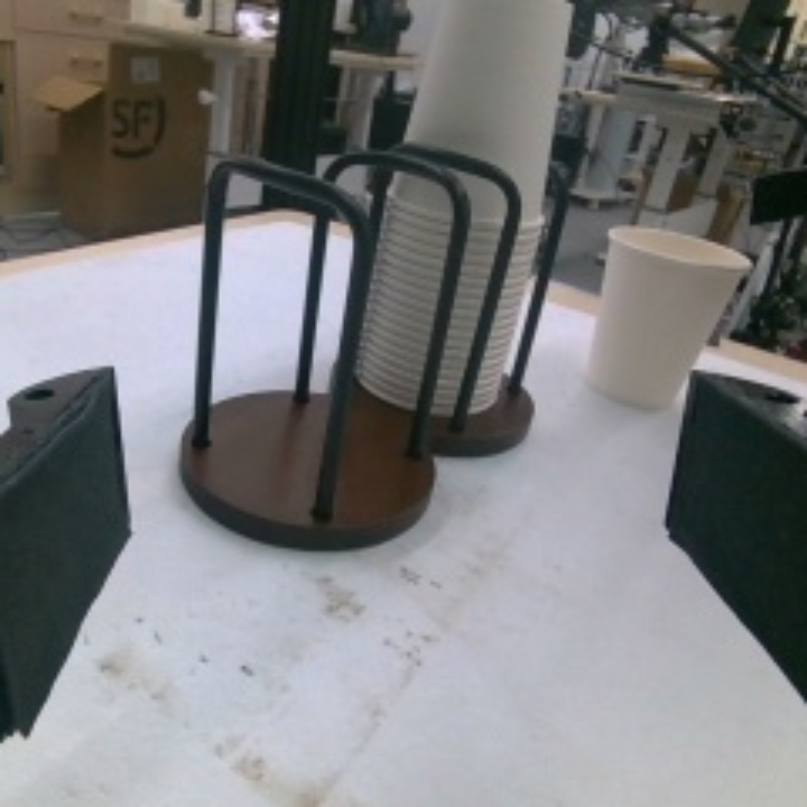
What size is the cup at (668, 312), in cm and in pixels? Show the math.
Real size: about 11.2 cm
Endpoints: (652, 409), (682, 233)
Size in pixels = sqrt((682 - 652)^2 + (409 - 233)^2) = 179 px
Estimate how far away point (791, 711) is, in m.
0.232
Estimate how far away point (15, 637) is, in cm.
7.1
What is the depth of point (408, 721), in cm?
20.9
